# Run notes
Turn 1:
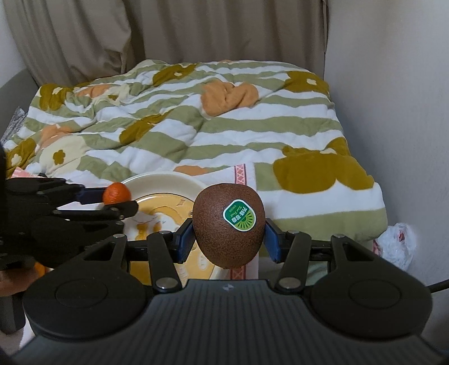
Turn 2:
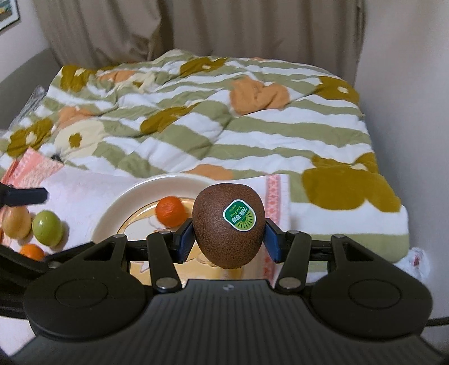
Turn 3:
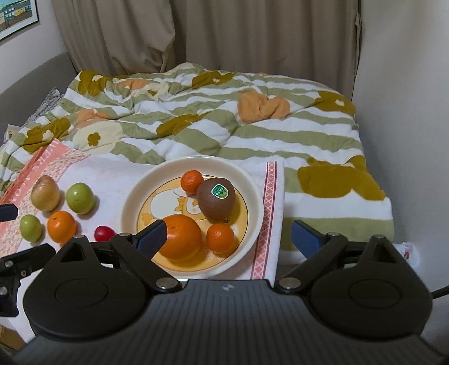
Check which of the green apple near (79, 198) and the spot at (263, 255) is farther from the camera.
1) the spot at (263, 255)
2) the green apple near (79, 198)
2)
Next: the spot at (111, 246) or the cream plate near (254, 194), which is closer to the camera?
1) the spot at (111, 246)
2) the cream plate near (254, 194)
1)
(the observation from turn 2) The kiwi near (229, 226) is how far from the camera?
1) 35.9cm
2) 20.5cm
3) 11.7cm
3)
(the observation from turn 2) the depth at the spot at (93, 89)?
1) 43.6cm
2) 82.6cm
2)
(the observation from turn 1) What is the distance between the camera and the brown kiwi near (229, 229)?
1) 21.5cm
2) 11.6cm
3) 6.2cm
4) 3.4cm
2)
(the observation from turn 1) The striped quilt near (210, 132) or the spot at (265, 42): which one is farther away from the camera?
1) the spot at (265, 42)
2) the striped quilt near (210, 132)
1)
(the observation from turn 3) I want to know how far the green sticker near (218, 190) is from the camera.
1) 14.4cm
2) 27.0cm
2)
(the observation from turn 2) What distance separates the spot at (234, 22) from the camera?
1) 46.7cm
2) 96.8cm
2)
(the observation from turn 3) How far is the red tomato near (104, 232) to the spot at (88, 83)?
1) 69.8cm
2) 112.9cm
2)
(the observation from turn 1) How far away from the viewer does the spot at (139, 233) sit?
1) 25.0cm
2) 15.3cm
1)
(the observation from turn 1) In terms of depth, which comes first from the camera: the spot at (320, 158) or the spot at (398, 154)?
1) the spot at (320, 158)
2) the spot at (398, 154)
1)
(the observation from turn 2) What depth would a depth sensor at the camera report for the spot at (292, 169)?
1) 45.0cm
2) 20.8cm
1)
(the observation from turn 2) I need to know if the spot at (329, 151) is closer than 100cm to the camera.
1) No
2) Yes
2)
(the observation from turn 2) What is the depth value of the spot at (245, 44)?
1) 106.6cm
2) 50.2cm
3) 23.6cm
1)
